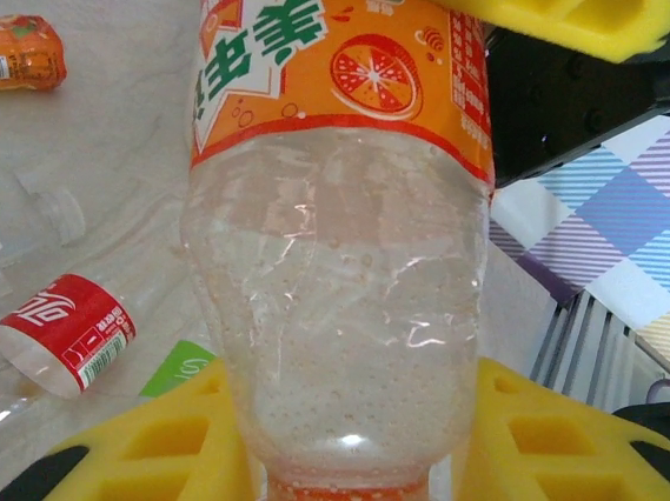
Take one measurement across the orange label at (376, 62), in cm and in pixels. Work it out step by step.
Physical size ~ 4.9 cm
Endpoints: (202, 51), (484, 70)
Size in pixels = sqrt((484 - 202)**2 + (70 - 51)**2) = 283 px
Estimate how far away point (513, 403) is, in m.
0.073
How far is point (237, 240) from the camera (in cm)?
6.4
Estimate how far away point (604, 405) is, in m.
0.510
